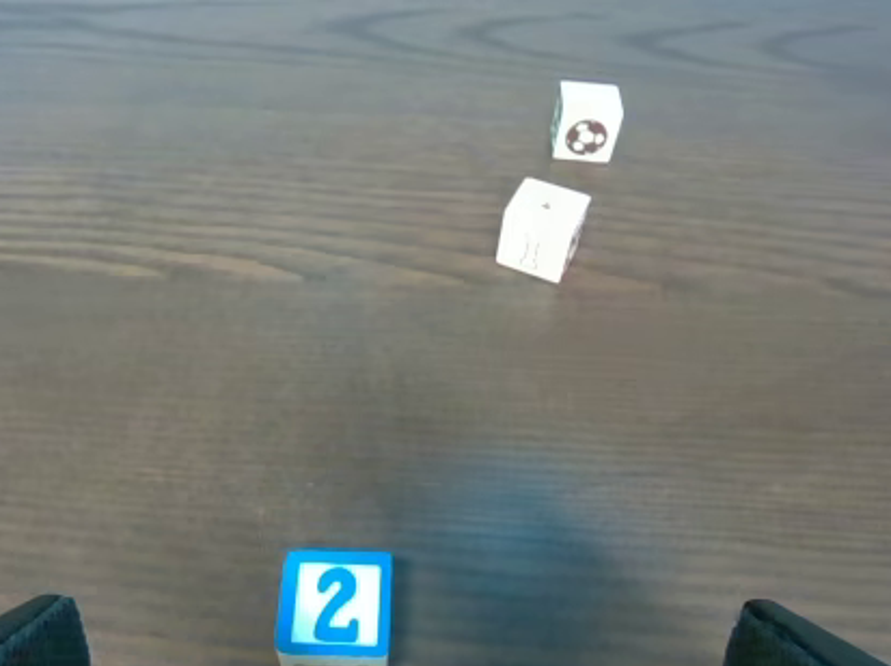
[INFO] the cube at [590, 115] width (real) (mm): 34
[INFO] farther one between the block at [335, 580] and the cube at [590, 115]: cube
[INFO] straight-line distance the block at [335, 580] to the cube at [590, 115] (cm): 27.6
